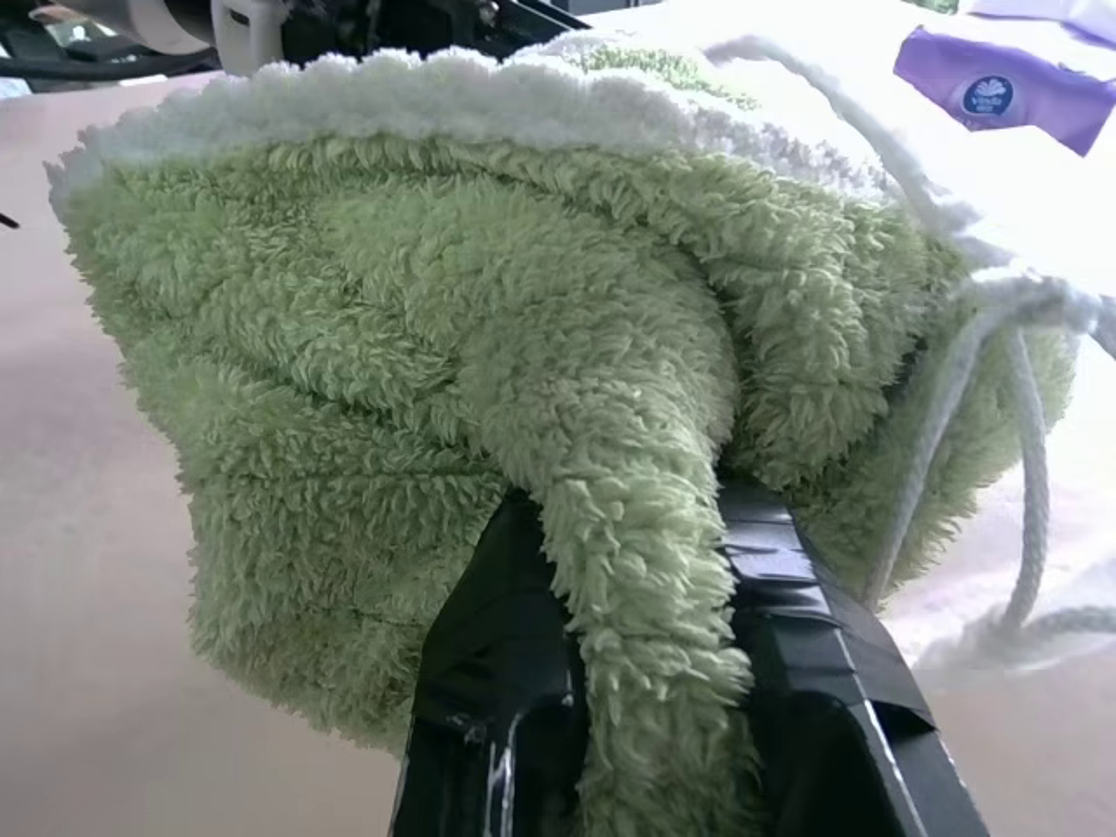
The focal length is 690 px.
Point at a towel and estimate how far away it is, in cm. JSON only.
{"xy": [401, 286], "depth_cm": 7.7}
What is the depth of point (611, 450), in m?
0.060
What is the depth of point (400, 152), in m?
0.077
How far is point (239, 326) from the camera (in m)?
0.079
